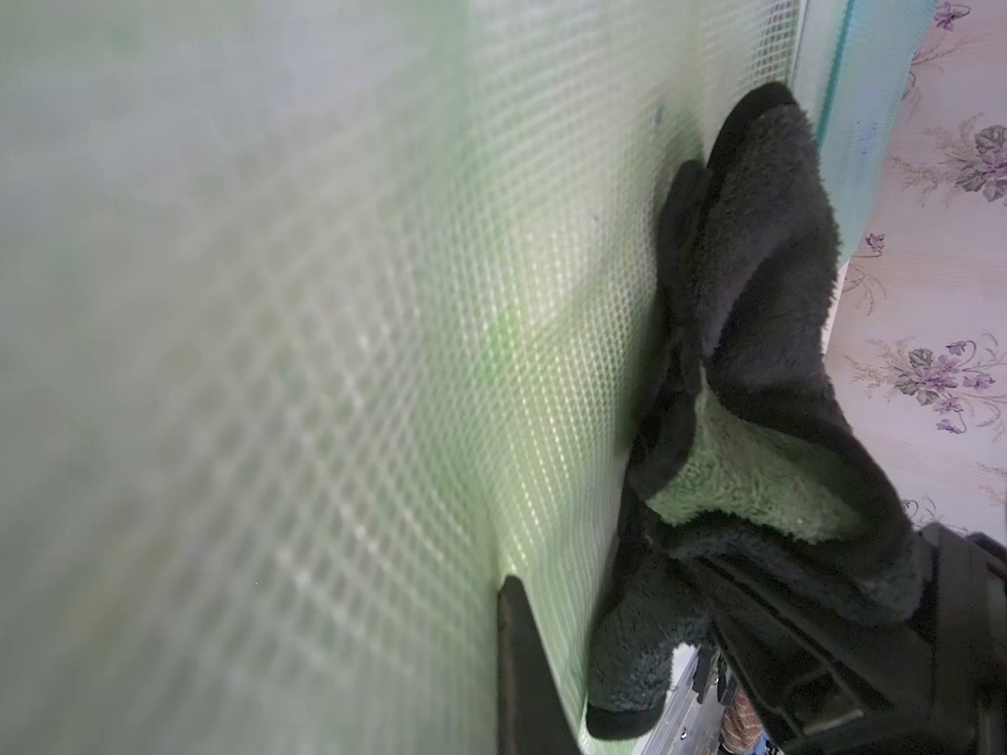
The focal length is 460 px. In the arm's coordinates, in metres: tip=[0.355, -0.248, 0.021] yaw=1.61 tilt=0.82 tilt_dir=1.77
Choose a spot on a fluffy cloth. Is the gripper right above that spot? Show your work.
Fluffy cloth: at (761, 359)
Spot straight below the gripper: (493, 592)
Error right in the picture ≈ 0.103 m
Error up in the picture ≈ 0.024 m
Picture right, in the arm's axes = (cos(yaw), sin(yaw)) = (cos(1.61), sin(1.61)) = (-0.039, 0.999)
Picture up, in the arm's axes = (-sin(yaw), cos(yaw)) = (-0.999, -0.039)
Move = error right × picture right + error up × picture up = 0.103 × (-0.039, 0.999) + 0.024 × (-0.999, -0.039) = (-0.028, 0.102) m
New position = tip + move = (0.355, -0.248) + (-0.028, 0.102) = (0.327, -0.146) m
Distance to move = √((-0.028)² + 0.102²) = 0.106 m
Lined up (within 0.02 m)? 0.106 ≥ 0.02, so no
